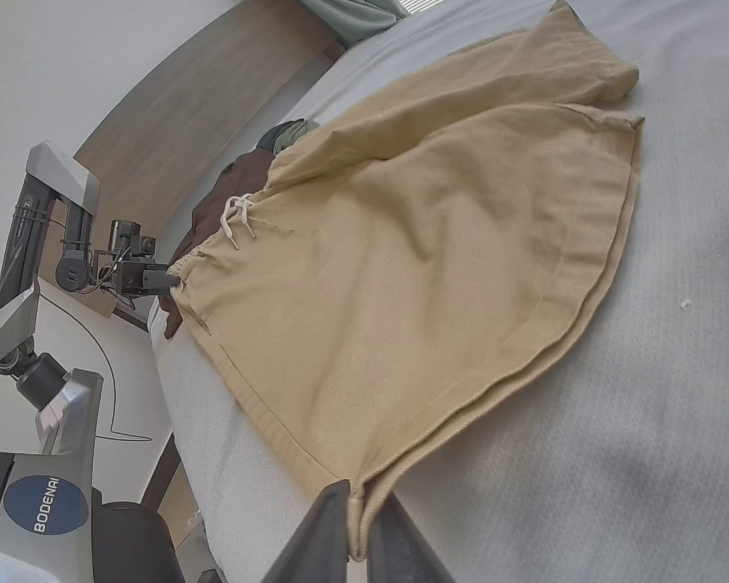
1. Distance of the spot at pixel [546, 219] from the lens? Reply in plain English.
Roughly 131 millimetres.
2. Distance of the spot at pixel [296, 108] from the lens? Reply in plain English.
Roughly 933 millimetres.
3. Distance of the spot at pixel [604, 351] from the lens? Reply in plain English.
Roughly 92 millimetres.
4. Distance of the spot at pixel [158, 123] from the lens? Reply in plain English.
Roughly 821 millimetres.
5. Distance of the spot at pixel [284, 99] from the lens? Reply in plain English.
Roughly 1077 millimetres.
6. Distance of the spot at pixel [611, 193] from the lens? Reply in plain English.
Roughly 114 millimetres.
